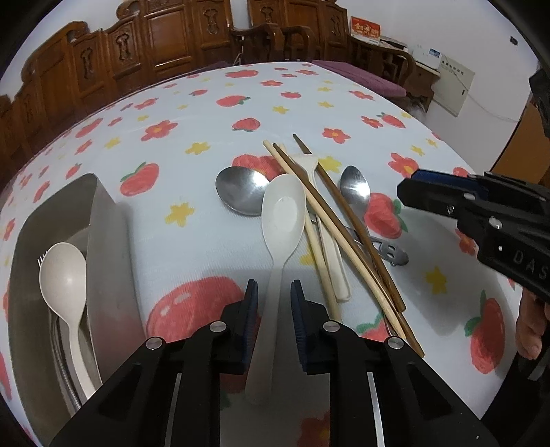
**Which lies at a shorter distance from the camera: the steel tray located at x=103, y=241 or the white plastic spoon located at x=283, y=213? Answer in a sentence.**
Of the steel tray located at x=103, y=241 and the white plastic spoon located at x=283, y=213, the shallower in depth is the steel tray.

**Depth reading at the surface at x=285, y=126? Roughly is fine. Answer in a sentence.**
The surface at x=285, y=126 lies at roughly 241 mm from the camera.

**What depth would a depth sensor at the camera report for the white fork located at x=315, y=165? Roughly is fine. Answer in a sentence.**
The white fork located at x=315, y=165 appears at a camera distance of 171 mm.

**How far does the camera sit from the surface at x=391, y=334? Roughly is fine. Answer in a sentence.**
The distance from the camera to the surface at x=391, y=334 comes out to 114 mm.

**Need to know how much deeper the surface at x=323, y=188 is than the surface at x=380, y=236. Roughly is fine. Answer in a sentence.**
The surface at x=323, y=188 sits deeper in the scene than the surface at x=380, y=236, by 25 mm.

